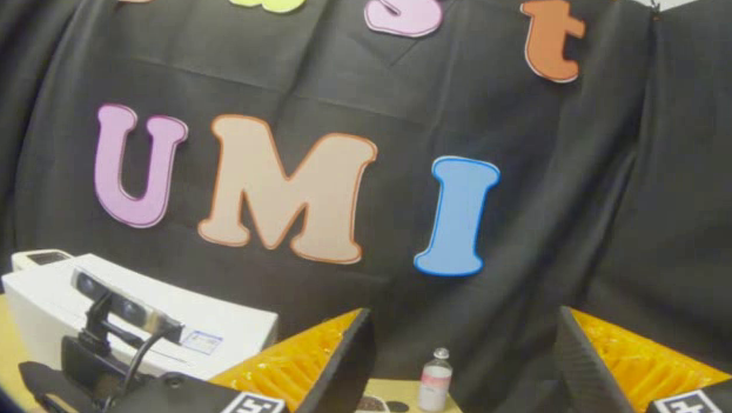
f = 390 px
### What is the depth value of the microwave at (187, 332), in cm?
51.1cm

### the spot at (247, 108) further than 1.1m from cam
no

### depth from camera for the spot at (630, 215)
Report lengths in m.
0.807m

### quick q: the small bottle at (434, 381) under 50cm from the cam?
no

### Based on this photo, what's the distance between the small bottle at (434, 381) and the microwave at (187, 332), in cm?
50.2cm

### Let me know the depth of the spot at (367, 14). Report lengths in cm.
80.9cm

